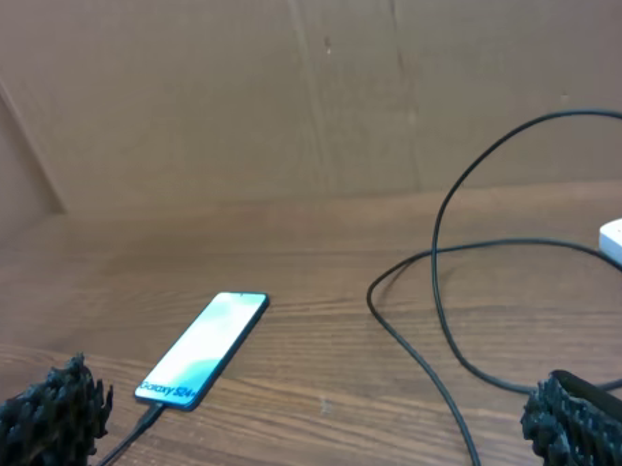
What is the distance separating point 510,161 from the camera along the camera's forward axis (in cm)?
59.1

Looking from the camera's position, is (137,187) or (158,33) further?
(137,187)

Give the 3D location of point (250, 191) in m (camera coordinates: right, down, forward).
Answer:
(-0.108, -0.075, 0.796)

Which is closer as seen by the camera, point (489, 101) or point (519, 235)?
point (519, 235)

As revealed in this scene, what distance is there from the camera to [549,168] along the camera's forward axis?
0.577 m

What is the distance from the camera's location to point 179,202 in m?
0.880

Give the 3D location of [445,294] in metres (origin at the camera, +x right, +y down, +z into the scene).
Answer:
(0.137, 0.063, 0.445)

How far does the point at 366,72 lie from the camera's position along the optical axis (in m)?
0.611

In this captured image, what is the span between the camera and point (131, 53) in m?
0.751

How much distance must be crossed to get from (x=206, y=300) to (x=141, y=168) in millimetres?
432

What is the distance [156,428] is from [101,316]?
24.8cm

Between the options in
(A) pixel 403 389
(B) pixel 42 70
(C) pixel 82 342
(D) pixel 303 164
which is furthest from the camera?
(B) pixel 42 70

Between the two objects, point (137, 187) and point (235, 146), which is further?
point (137, 187)

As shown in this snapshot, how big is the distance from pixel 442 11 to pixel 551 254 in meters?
0.320

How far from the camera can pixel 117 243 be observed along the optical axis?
0.805 m

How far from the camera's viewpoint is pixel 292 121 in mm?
696

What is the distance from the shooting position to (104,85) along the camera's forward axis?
2.650 ft

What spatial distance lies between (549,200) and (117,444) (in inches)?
21.37

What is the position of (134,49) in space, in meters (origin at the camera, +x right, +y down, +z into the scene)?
(-0.294, -0.306, 0.743)

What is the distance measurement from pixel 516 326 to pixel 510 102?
31.3 centimetres

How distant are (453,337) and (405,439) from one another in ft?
0.359

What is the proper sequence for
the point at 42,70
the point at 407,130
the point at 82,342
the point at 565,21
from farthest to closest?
the point at 42,70
the point at 407,130
the point at 82,342
the point at 565,21

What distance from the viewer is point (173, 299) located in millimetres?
581
